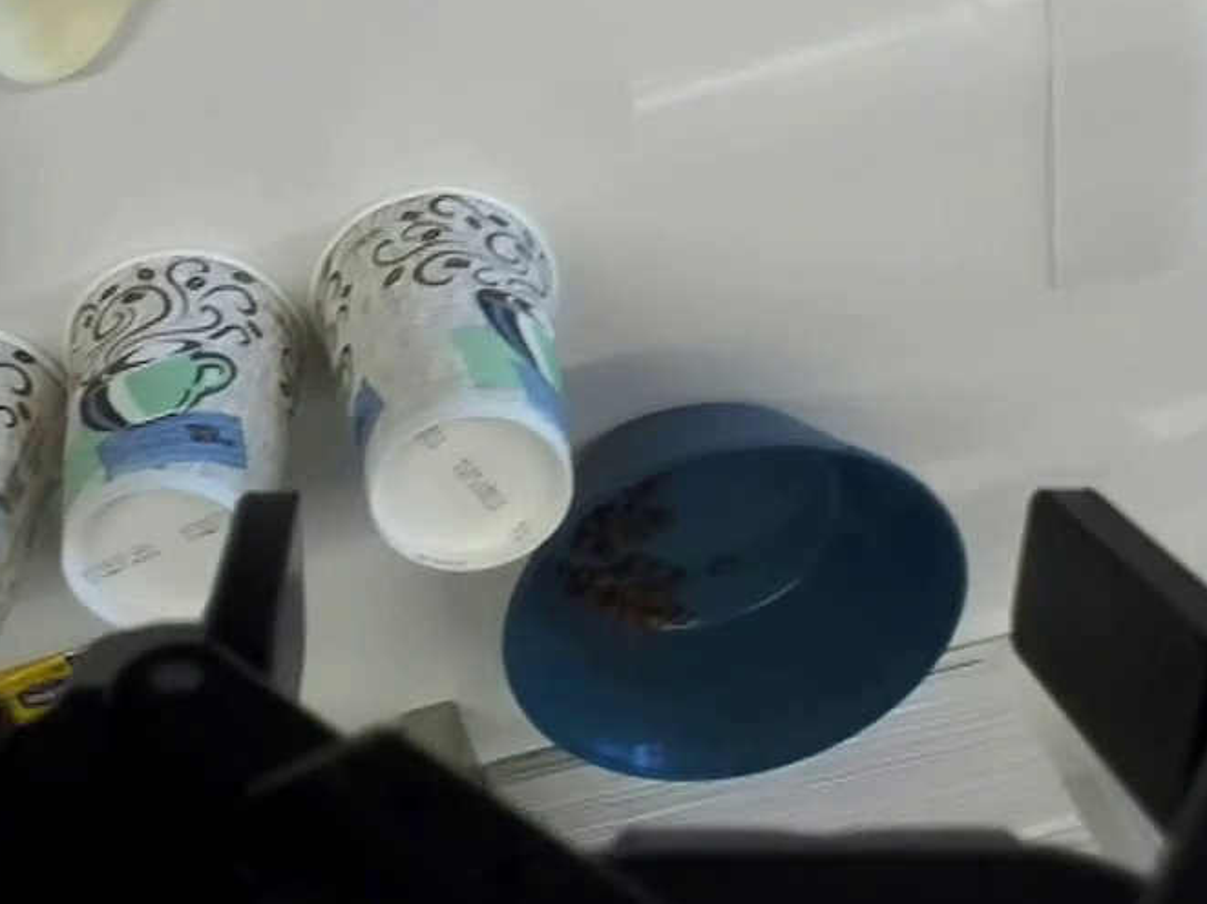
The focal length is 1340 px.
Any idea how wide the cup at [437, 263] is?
6.7 cm
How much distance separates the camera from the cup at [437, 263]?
42.6 cm
